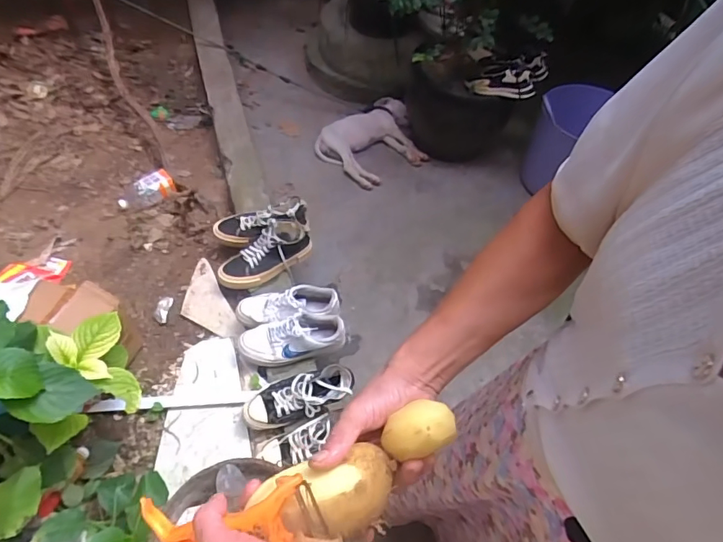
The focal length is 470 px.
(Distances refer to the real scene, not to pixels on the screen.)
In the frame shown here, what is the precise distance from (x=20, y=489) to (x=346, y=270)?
1.013 m

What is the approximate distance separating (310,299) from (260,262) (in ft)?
0.616

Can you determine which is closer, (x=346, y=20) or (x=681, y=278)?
(x=681, y=278)

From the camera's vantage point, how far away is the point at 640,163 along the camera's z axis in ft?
0.941

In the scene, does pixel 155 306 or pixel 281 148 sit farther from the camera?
pixel 281 148

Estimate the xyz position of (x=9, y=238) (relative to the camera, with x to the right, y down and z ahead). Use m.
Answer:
(-1.027, -0.095, 1.382)

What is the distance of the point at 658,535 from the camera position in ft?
0.846

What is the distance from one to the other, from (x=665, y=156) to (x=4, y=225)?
169.2 cm

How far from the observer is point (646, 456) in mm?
262

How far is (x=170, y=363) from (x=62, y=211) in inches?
25.09

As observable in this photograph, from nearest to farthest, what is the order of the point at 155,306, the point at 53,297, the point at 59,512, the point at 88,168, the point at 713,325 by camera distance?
the point at 713,325 < the point at 59,512 < the point at 53,297 < the point at 155,306 < the point at 88,168

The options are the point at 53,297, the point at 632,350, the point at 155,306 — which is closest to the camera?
the point at 632,350

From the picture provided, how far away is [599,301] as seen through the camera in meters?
0.308

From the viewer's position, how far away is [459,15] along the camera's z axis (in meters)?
1.913

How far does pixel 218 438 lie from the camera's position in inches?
44.45

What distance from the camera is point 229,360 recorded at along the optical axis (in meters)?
1.244

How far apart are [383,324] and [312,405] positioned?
489mm

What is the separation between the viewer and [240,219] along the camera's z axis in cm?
137.3

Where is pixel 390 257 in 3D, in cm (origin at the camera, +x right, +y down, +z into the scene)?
(10.3, -4.7, 166.3)

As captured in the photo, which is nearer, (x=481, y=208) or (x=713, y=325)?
(x=713, y=325)

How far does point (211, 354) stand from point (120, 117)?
100.3 centimetres

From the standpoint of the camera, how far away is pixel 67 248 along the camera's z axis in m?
1.407

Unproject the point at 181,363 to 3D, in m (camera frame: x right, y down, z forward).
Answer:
(-0.476, 0.244, 1.262)
